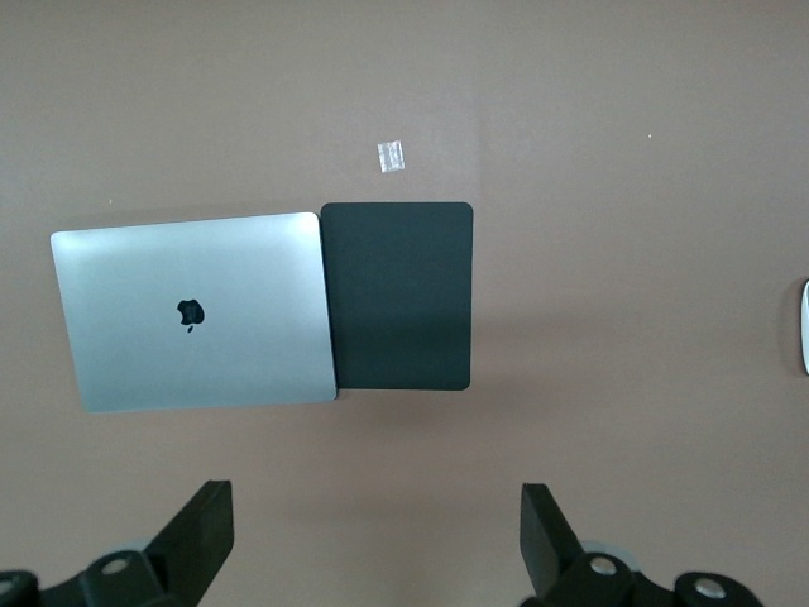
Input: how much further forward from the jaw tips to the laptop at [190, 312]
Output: 37.5 centimetres from the fingertips.
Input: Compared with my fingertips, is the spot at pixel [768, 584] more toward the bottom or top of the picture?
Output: The spot at pixel [768, 584] is closer to the bottom edge than the fingertips.
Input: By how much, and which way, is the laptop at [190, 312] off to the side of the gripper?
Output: 23.0 centimetres left, roughly.
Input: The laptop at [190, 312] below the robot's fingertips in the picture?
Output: No.
